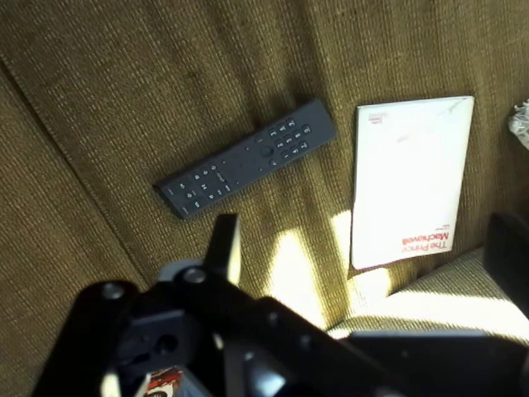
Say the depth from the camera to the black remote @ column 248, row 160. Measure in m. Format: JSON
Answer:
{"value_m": 0.429}
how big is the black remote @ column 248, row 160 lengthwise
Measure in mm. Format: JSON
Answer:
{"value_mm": 173}
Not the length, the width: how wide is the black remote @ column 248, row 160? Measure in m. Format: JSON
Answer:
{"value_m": 0.042}
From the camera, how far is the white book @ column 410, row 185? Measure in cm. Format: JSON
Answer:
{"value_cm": 49.4}
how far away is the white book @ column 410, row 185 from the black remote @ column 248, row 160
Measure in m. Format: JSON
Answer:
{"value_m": 0.185}
